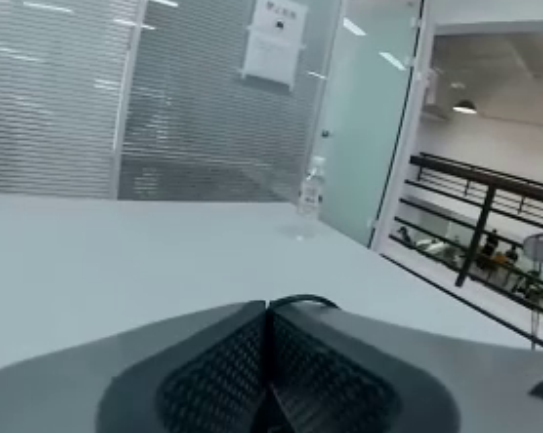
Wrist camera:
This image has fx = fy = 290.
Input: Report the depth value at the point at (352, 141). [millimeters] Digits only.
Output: 2048
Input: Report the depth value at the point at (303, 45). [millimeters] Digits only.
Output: 1436
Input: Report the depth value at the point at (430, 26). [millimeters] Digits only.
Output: 1905
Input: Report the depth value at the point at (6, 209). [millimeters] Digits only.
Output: 563
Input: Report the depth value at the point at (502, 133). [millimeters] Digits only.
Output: 3752
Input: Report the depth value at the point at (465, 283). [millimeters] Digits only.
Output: 2182
